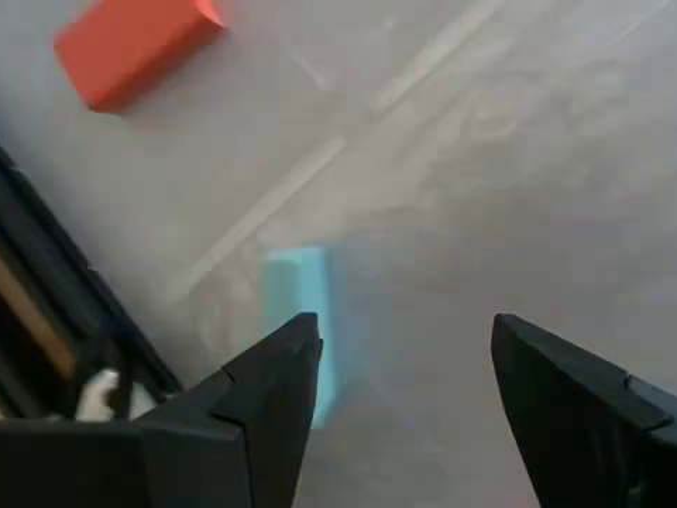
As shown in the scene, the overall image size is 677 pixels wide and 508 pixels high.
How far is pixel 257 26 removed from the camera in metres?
0.169

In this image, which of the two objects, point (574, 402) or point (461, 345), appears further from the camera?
point (461, 345)

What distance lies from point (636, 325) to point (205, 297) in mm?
162

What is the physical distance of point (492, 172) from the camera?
0.512ft

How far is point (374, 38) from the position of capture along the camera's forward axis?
0.523 ft

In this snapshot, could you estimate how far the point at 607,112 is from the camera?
0.475 feet

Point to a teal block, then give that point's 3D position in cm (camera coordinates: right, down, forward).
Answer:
(295,282), at (-1.5, 1.0, 15.8)

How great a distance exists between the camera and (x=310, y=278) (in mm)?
165

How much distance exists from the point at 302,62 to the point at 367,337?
0.105 m

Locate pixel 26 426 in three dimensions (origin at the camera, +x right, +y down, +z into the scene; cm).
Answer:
(-2.6, 1.4, 3.8)

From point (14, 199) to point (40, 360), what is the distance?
69 mm

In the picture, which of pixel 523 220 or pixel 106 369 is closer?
pixel 523 220

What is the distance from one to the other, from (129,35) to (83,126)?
0.048m

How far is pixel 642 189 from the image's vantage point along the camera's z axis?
145mm

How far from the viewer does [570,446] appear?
70 mm

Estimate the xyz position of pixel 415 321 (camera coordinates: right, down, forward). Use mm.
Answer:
(29, 25, 170)

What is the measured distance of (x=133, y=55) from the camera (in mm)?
167

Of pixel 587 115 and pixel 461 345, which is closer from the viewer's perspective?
pixel 587 115

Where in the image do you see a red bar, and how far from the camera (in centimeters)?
(134, 54), 16.7 centimeters
